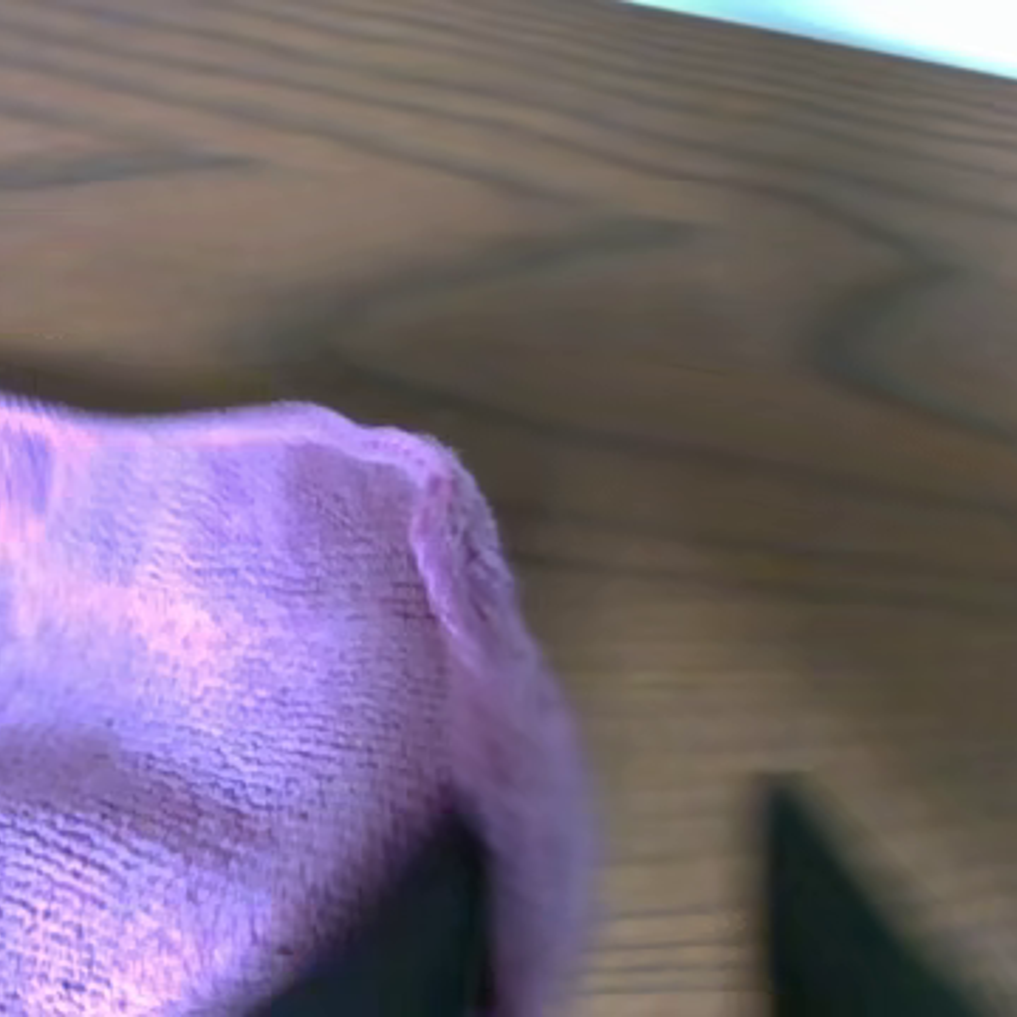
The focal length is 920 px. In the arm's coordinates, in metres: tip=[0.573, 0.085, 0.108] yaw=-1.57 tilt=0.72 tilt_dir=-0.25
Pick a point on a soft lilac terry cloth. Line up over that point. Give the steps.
Soft lilac terry cloth: at (139, 676)
Going straight down, the gripper lands at: (520, 793)
Offset right in the picture ≈ -0.078 m
Offset up in the picture ≈ 0.023 m
Picture right, in the arm's axes = (cos(yaw), sin(yaw)) = (cos(-1.57), sin(-1.57)) = (0.001, -1.000)
Picture up, in the arm's axes = (-sin(yaw), cos(yaw)) = (1.000, 0.001)
Move = offset right * picture right + offset up * picture up = -0.078 * (0.001, -1.000) + 0.023 * (1.000, 0.001) = (0.023, 0.078) m
New position = tip + move = (0.573, 0.085) + (0.023, 0.078) = (0.596, 0.163) m
Length of the move = sqrt(0.023^2 + 0.078^2) = 0.081 m
Already lined up (within 0.02 m)? 0.081 >= 0.02, so no
